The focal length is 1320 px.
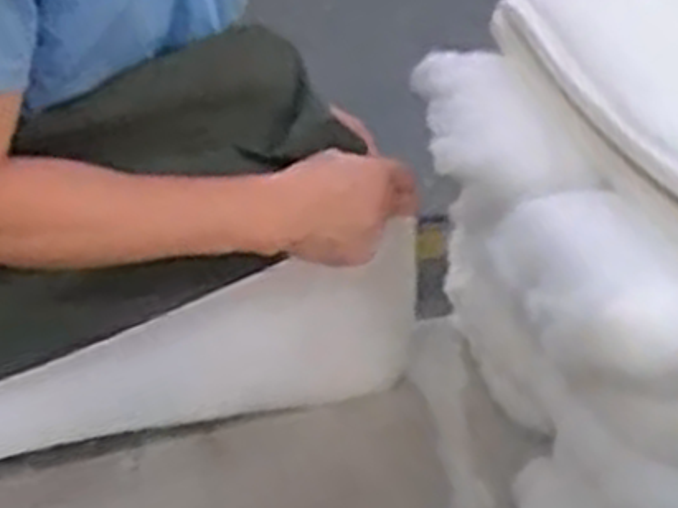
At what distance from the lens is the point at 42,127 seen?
0.975 m

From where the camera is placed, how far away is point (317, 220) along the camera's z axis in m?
1.015

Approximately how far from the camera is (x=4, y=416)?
1.012 metres

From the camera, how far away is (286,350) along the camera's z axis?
1.093 meters

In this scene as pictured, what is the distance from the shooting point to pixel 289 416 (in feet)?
3.737

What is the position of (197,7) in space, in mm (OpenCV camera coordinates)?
(-111, -192, 1019)

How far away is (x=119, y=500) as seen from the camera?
1.071 m

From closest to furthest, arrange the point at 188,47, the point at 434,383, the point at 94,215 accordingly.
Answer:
the point at 94,215
the point at 188,47
the point at 434,383

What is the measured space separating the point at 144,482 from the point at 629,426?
445 millimetres

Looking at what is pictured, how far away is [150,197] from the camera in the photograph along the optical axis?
95.0 centimetres

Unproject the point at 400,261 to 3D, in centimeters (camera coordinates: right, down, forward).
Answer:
(5.0, 0.6, 108.3)

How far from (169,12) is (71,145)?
0.416 ft

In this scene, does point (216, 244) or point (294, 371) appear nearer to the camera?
point (216, 244)

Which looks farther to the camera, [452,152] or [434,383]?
[434,383]

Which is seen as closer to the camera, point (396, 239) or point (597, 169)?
point (597, 169)

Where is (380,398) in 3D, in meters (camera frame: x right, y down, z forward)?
(0.036, 0.126, 1.155)

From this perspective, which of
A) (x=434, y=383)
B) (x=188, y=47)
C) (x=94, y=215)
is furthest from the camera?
(x=434, y=383)

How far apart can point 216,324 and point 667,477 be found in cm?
38.4

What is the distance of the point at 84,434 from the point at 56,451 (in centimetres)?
3.2

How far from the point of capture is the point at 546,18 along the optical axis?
107.6 cm

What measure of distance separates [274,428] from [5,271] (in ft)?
0.975

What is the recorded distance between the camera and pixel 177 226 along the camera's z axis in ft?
3.173

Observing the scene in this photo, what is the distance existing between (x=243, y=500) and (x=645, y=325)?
0.430 m
